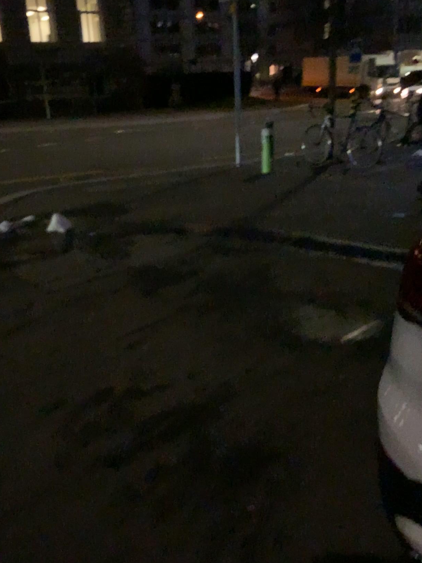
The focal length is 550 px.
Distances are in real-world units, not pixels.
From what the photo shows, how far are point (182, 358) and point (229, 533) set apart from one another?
1.24 meters

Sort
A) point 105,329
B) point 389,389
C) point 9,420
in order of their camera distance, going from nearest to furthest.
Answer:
point 389,389
point 9,420
point 105,329

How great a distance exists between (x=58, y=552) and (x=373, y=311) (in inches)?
97.0

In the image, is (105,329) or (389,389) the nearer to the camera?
(389,389)

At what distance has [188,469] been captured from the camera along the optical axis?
218cm

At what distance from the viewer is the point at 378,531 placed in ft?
6.11

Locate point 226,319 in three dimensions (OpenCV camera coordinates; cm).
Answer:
(10, 24, 348)

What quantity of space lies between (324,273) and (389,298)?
1.96ft

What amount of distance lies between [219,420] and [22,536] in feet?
3.07

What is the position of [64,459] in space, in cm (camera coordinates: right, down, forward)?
(-59, 71, 223)

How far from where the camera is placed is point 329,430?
7.85ft

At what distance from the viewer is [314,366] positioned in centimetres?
293

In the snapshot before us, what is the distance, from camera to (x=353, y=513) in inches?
76.5

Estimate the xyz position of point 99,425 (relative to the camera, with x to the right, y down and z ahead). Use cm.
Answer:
(-49, 63, 244)

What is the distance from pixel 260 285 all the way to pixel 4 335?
5.79ft

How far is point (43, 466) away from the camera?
2180mm

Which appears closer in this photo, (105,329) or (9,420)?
(9,420)

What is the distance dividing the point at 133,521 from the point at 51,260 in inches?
120

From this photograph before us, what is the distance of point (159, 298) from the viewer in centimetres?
382

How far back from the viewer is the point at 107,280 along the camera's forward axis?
415 cm

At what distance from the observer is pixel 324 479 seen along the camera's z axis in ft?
6.90

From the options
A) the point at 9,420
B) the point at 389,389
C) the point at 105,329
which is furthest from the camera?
the point at 105,329
